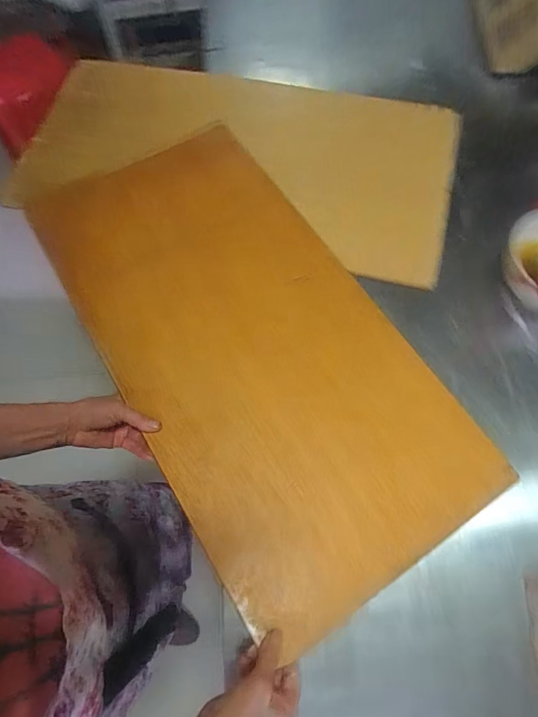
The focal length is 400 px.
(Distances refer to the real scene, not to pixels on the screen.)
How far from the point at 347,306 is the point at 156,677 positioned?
119.4 centimetres

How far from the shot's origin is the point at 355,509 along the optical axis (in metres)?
0.506

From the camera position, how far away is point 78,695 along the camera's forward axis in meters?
0.239

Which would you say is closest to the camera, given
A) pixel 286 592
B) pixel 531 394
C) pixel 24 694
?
pixel 24 694

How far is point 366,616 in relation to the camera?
51.4 cm

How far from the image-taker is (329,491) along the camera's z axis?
0.513 m

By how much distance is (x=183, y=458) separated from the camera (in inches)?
20.19

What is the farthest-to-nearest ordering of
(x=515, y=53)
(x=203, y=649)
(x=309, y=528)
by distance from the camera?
(x=203, y=649), (x=515, y=53), (x=309, y=528)

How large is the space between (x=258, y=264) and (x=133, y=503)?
433mm

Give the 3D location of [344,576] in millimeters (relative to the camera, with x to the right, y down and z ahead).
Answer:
(89, 259, 457)

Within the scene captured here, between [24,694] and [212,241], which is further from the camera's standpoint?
[212,241]

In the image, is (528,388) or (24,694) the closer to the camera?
(24,694)

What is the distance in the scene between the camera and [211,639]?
1174mm

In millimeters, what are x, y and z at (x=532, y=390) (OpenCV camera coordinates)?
(396, 52, 615)

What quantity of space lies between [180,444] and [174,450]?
0.036ft

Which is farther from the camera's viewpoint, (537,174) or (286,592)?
(537,174)

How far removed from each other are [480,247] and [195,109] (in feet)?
2.279

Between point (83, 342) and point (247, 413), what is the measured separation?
56.11 inches

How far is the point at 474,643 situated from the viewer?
0.484m

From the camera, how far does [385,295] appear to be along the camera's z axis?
25.96 inches

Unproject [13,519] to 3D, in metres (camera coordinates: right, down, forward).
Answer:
(-0.182, 0.116, 0.273)

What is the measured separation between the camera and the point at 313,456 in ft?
1.743

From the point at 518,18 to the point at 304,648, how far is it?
127.3 cm
